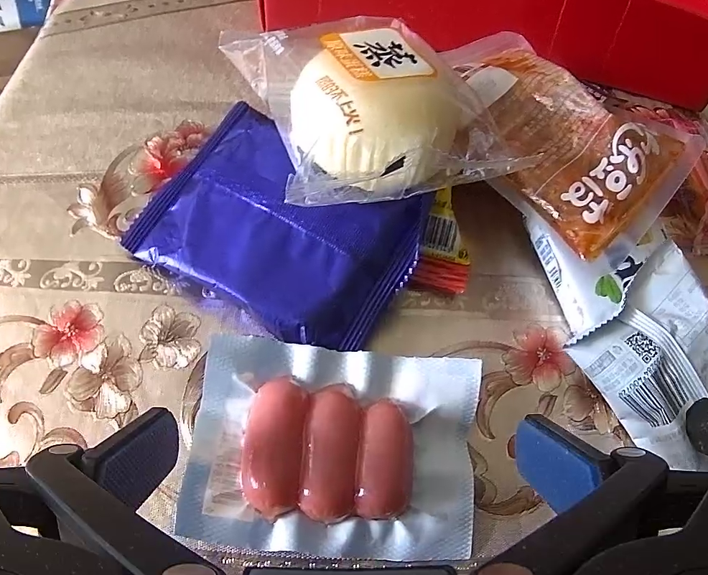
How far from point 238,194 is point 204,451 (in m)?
0.09

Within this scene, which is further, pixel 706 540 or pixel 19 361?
pixel 19 361

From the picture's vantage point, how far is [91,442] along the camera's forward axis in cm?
16.4

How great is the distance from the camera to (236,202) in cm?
19.5

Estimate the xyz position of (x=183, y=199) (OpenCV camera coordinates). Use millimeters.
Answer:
(-66, -34, 200)

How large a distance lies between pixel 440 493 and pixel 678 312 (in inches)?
4.30

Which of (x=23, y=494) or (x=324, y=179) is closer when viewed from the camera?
(x=23, y=494)

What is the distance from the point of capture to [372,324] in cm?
18.5

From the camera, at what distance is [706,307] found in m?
0.17

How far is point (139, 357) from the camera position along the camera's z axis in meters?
0.18

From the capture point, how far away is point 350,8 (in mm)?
272

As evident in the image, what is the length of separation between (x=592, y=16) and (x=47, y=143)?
0.977ft

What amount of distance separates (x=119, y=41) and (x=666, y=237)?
32.3cm

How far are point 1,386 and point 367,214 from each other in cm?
15.4

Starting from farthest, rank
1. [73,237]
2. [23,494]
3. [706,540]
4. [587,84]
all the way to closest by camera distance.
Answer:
[587,84], [73,237], [23,494], [706,540]

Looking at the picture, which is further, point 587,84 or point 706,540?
point 587,84

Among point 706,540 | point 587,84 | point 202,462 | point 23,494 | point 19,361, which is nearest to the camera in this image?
point 706,540

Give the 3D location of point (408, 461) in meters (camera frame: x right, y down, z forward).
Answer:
(0.017, 0.054, 0.159)

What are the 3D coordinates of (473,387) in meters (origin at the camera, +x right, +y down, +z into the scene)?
(0.039, 0.032, 0.170)

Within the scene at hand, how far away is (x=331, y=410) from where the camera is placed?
16.3 centimetres

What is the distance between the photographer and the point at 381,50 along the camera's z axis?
177mm

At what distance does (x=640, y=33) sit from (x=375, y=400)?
249mm

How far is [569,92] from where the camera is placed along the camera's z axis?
0.640 feet
